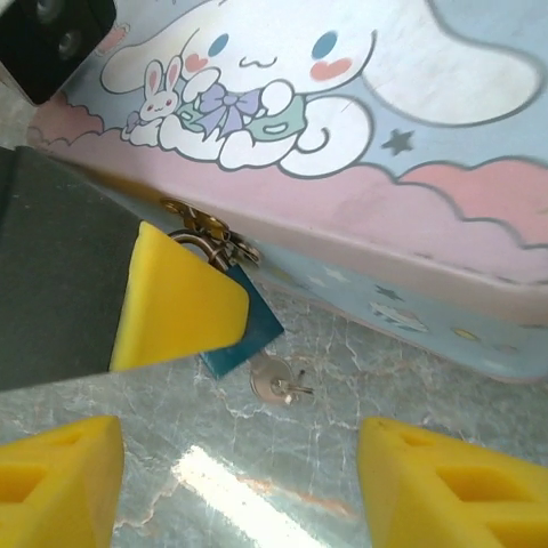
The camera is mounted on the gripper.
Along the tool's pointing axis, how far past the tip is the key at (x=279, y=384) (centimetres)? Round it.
9 cm in the pointing direction.
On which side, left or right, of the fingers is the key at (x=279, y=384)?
My answer: right.
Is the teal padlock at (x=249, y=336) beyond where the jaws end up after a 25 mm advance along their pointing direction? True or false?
True.
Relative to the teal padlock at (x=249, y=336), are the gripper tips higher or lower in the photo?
The gripper tips are lower in the photo.
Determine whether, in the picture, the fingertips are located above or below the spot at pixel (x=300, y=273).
The fingertips appear below the spot at pixel (x=300, y=273) in the picture.
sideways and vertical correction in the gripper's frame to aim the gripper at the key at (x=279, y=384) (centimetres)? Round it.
Move 2 cm to the right and 6 cm down.
